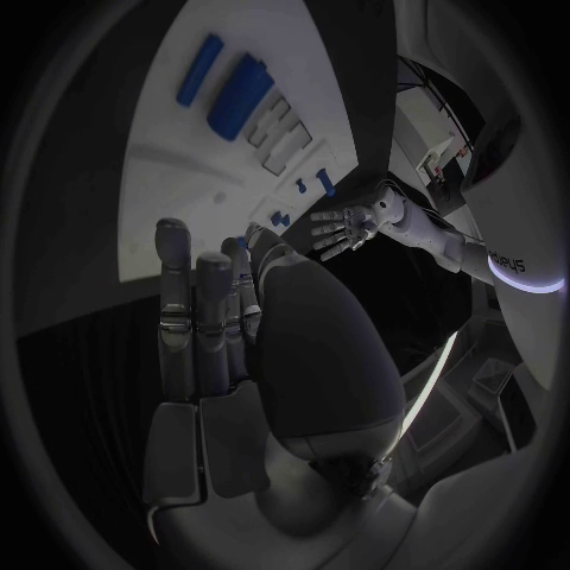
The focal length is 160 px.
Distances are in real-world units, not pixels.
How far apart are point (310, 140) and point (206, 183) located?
0.14m

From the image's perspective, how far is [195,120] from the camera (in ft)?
0.35

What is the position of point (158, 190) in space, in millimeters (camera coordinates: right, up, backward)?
(-130, 81, -130)

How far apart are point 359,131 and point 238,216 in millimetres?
257

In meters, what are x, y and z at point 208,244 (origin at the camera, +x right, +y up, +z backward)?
(-0.136, 0.062, -0.283)

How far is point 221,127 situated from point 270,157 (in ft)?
0.28

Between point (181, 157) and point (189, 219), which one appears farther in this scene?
point (189, 219)

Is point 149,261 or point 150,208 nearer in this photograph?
point 150,208

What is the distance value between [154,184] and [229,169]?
9.5 centimetres

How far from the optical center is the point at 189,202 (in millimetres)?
173

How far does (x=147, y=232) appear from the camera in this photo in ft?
0.52

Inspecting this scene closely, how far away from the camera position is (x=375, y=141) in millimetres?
262

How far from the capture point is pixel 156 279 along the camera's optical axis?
28.2 centimetres

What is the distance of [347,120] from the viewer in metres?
0.19

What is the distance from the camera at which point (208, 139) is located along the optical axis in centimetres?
13.1

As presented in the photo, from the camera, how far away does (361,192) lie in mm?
489

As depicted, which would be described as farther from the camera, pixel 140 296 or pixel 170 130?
pixel 140 296
